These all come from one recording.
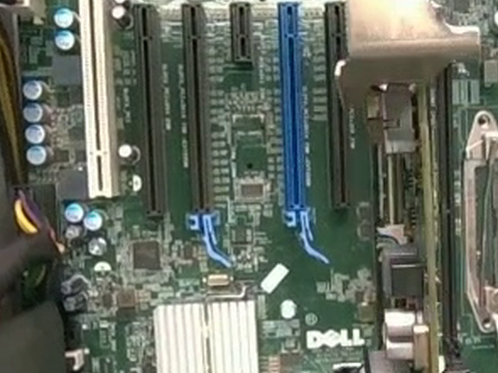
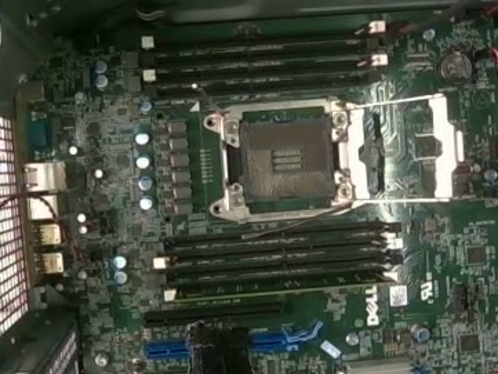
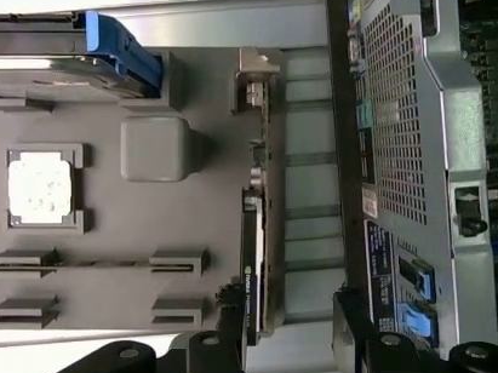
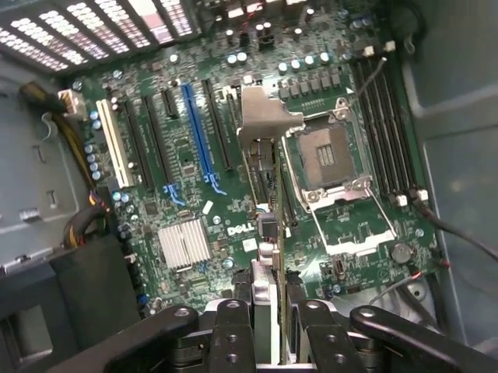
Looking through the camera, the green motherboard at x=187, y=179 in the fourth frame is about 30.5cm away.
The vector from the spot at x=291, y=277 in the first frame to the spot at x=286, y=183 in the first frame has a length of 4.4cm.
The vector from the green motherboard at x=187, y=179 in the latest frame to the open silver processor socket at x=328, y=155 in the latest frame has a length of 14.1cm.
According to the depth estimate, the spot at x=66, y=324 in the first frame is 30.5cm from the camera.
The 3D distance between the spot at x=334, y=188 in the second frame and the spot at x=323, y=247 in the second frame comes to 3.9cm.
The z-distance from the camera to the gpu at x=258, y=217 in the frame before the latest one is 27.6cm.
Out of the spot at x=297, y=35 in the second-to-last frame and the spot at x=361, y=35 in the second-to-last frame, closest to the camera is the spot at x=361, y=35 in the second-to-last frame.
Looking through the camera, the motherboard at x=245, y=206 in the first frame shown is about 29.9cm away.
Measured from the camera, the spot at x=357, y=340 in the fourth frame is 9.6cm away.
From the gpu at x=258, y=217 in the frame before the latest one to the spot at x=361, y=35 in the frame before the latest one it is 13.5cm.
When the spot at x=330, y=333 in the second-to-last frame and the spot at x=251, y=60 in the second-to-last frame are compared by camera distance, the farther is the spot at x=330, y=333 in the second-to-last frame.
